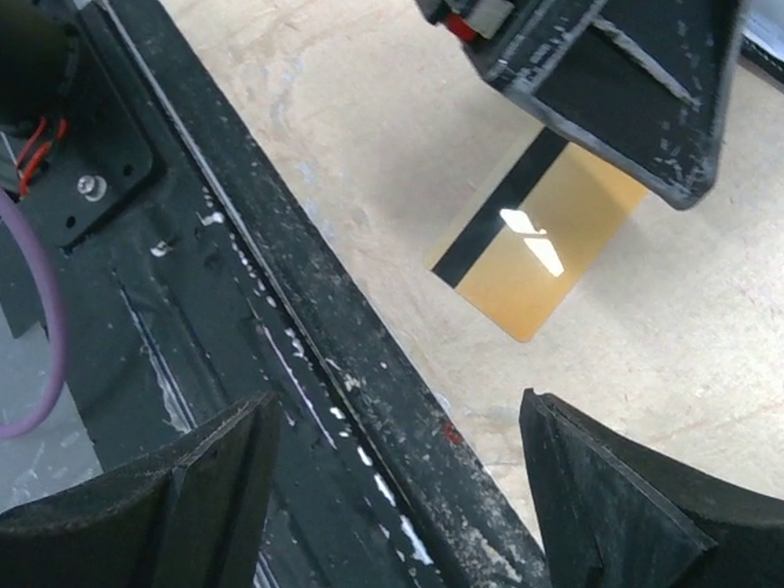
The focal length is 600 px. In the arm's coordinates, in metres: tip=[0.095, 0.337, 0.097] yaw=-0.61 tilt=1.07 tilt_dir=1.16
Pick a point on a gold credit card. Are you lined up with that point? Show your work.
Gold credit card: pixel (541, 221)
Spot straight below the gripper: (479, 396)
Offset right in the picture ≈ 0.026 m
Offset up in the picture ≈ 0.067 m
Picture right, in the arm's axes = (cos(yaw), sin(yaw)) = (cos(-0.61), sin(-0.61)) = (0.820, -0.573)
Picture up, in the arm's axes = (-sin(yaw), cos(yaw)) = (0.573, 0.820)
Move = offset right · picture right + offset up · picture up = 0.026 · (0.820, -0.573) + 0.067 · (0.573, 0.820) = (0.060, 0.040) m
New position = tip + move = (0.095, 0.337) + (0.060, 0.040) = (0.155, 0.377) m
Length of the move = √(0.060² + 0.040²) = 0.072 m
Lined up (within 0.02 m)? 0.072 ≥ 0.02, so no
